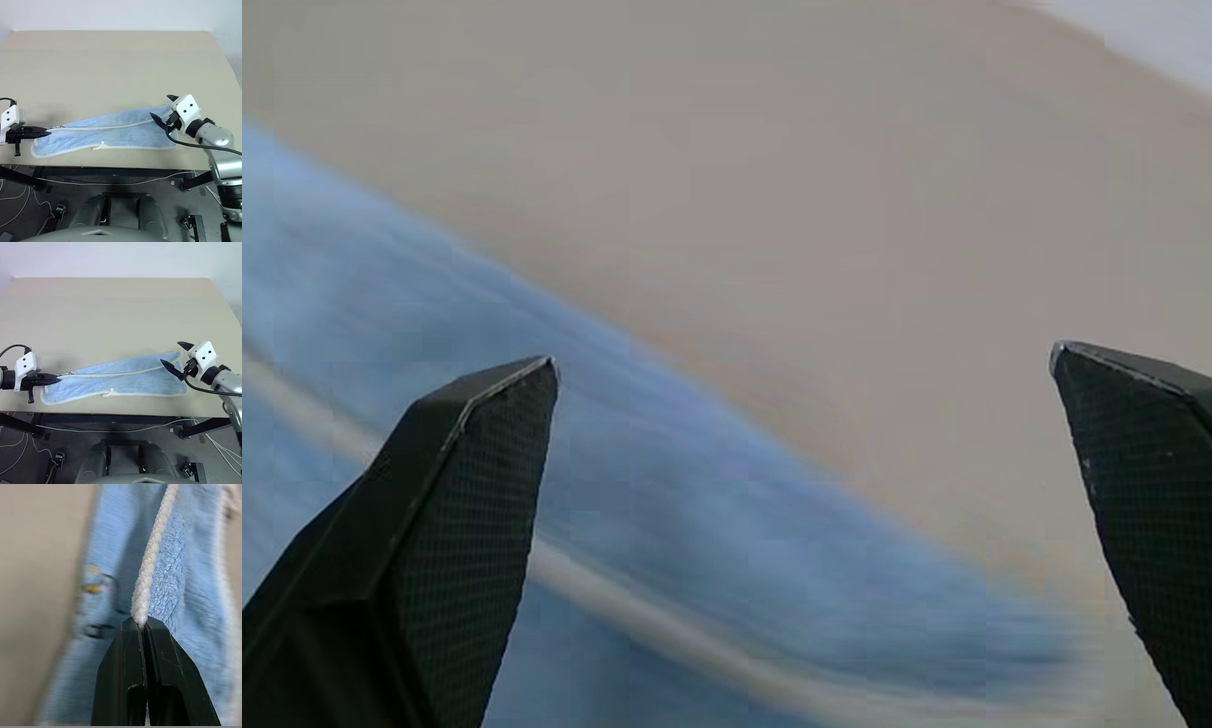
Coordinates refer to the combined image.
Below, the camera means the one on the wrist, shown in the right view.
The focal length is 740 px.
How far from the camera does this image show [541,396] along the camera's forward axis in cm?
10.3

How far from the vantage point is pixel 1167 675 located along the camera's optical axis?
7.9cm

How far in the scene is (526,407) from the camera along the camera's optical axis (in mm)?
96

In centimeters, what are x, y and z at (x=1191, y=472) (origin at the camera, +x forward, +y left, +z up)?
(7.3, -4.7, -1.1)

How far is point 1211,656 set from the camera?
0.071m

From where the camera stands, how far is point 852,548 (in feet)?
0.513

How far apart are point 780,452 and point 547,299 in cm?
7.3

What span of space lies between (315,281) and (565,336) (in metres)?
0.063

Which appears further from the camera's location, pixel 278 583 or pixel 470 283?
pixel 470 283

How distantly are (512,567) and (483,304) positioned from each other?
0.359 feet

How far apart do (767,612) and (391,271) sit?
12.4 centimetres

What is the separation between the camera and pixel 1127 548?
0.086 meters

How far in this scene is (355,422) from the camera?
0.160 m

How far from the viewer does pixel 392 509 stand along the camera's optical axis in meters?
0.065

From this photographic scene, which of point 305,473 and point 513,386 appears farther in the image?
point 305,473

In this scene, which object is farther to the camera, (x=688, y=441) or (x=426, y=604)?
(x=688, y=441)

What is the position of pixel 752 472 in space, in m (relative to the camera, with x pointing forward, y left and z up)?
(0.166, -0.006, -0.024)
